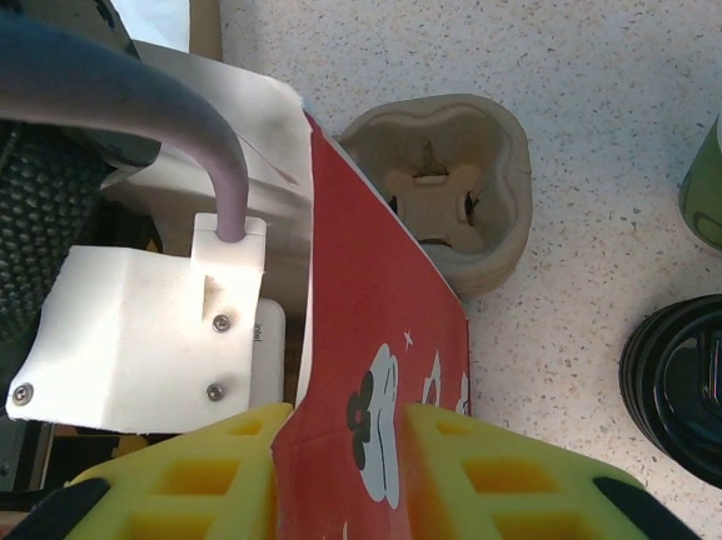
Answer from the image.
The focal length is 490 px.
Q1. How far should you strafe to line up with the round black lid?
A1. 168 millimeters to the right.

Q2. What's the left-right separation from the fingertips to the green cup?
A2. 176 millimeters to the right.

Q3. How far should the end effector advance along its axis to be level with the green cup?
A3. 154 millimeters.

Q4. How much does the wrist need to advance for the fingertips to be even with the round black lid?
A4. 114 millimeters.

